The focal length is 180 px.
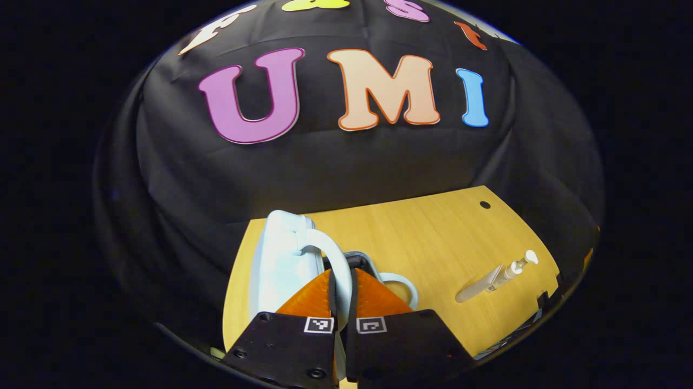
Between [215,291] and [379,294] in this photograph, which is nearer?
[379,294]

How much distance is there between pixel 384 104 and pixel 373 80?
0.082 m

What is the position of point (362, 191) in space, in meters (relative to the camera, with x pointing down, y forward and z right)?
(-0.011, 0.605, 0.055)

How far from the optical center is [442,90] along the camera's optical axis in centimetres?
38.1

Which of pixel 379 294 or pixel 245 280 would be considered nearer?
pixel 379 294

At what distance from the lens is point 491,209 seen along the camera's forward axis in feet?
1.848

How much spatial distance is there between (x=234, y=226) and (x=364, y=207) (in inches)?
21.54

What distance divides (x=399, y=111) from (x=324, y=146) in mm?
241

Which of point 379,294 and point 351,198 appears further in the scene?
point 351,198

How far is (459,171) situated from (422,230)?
1.038 feet

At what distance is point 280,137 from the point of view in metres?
0.427

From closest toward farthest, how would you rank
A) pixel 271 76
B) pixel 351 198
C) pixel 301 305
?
pixel 301 305, pixel 271 76, pixel 351 198

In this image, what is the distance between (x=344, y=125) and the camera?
42.9cm

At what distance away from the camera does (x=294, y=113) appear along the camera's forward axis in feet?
1.264

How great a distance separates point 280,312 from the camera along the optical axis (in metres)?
0.069

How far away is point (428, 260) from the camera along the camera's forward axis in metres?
0.431

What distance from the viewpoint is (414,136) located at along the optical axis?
48.2cm

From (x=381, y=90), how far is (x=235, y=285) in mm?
728

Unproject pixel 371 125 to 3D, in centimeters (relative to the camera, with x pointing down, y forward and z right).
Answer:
(-21.5, 44.0, 7.0)

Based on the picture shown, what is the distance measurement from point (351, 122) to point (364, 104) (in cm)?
6.4

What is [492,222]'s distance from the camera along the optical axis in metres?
0.510

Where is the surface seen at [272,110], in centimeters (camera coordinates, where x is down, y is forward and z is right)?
(-24.7, 36.7, -18.8)

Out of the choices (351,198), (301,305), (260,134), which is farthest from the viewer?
(351,198)
